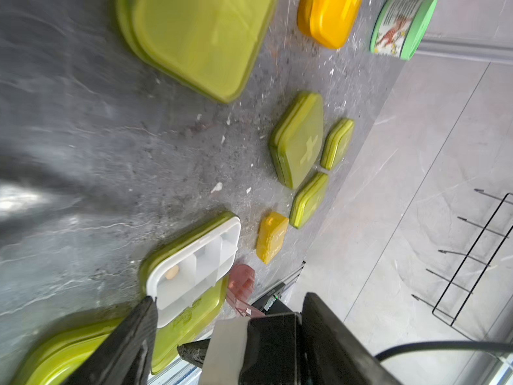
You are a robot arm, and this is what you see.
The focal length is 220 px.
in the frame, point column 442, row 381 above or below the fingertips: Below.
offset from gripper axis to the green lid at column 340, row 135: 7 inches to the right, 0 inches up.
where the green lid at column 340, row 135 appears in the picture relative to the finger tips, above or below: Above.
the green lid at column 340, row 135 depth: 13 inches.
